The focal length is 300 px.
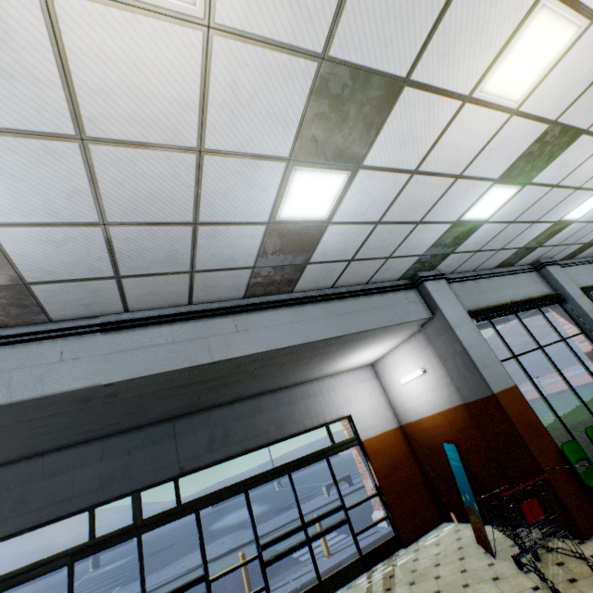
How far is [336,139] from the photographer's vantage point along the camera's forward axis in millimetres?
3023

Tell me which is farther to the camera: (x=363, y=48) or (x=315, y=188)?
(x=315, y=188)

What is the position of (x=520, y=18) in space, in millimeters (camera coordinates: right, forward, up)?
(1963, 2602, 2435)

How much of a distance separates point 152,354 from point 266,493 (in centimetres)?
3984

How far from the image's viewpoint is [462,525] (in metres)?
6.49

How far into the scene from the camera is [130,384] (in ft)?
13.2

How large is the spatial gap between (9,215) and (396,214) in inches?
176

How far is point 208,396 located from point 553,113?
272 inches

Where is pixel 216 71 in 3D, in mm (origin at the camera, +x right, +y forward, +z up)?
(-592, 2189, 1659)

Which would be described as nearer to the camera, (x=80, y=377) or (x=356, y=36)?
(x=356, y=36)

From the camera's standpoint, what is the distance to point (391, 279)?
256 inches

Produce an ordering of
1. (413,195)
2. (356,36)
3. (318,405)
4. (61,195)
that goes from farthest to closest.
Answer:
(318,405)
(413,195)
(61,195)
(356,36)

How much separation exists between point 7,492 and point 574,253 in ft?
50.7

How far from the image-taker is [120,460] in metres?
5.77

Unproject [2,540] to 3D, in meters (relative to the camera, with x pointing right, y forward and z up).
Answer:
(-4.76, 4.79, -3.95)

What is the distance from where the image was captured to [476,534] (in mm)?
5465

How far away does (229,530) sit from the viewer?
19.2m

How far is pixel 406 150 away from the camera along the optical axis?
3.46 m

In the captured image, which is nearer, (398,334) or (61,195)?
(61,195)

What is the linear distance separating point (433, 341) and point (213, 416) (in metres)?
5.17

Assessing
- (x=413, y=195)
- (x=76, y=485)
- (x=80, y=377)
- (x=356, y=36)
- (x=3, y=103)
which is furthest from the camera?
(x=76, y=485)

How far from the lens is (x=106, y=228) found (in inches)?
119

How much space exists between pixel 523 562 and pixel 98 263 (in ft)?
22.1
